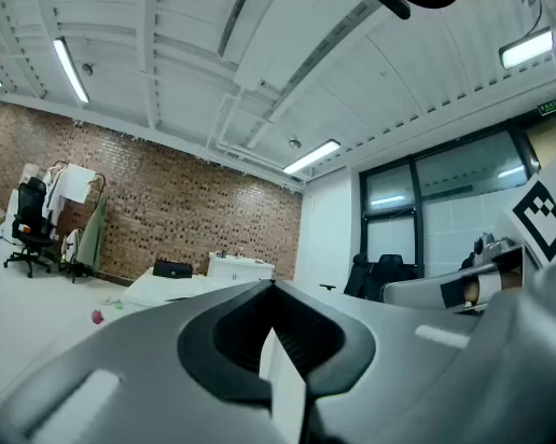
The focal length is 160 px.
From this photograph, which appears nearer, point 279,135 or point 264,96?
point 264,96

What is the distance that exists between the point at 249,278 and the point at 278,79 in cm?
256.9

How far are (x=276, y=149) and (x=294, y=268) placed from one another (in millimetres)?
2450

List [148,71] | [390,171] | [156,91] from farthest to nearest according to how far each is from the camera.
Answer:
[390,171]
[156,91]
[148,71]

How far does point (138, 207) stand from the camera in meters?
2.000

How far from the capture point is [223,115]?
2.041 m

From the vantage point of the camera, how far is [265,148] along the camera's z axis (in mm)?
2788

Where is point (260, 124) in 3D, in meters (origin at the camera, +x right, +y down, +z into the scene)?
(-0.262, -1.490, 2.209)

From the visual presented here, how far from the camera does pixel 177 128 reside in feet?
7.693

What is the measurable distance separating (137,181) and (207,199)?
1196 mm

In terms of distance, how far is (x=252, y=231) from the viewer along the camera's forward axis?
300.7 centimetres

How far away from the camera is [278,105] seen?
66.22 inches

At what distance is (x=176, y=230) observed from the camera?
2.301 meters

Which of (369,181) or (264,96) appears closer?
(264,96)

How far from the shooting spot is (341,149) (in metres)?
2.559

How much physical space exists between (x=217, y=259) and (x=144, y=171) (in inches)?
71.93

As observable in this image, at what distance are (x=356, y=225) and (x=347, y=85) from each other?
2006mm

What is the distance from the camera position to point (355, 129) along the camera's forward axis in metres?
2.055

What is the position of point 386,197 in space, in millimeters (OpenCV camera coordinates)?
(1799, -368, 2416)

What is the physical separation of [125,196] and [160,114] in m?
1.485

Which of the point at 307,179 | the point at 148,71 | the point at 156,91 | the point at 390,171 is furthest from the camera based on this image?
the point at 307,179

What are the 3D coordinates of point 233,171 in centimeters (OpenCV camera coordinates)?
(-84.0, -93.8, 288.1)

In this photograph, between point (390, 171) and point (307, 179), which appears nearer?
point (390, 171)
